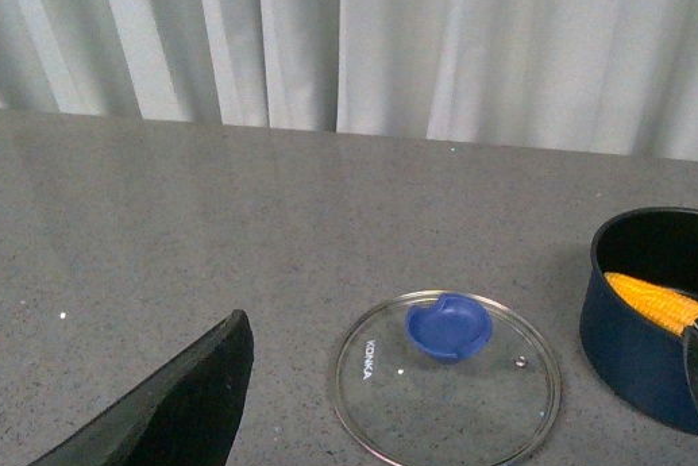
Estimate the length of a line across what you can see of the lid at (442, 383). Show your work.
Actual size ≈ 16.6 cm
Opposite edges: (331, 383), (559, 383)
Size in pixels = 559 − 331 = 228 px
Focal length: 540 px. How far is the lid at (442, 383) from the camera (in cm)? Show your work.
Depth = focal length × actual size ÷ size in pixels = 540 × 16.6 ÷ 228 = 39.3 cm
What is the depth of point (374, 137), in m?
0.773
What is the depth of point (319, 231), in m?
0.564
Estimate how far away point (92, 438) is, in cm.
6.7
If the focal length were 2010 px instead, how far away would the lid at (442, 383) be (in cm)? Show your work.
Depth = focal length × actual size ÷ size in pixels = 2010 × 16.6 ÷ 228 = 146.3 cm
